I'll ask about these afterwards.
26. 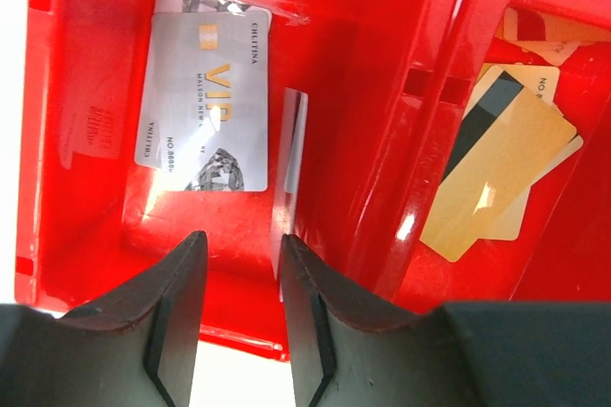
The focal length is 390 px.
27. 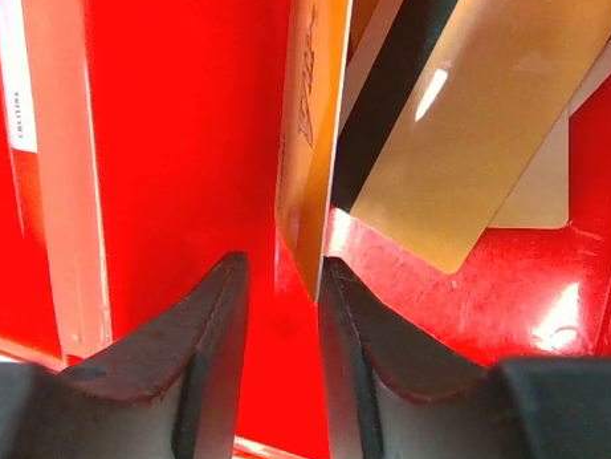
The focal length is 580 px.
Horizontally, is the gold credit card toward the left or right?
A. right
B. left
A.
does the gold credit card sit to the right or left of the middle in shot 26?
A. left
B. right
B.
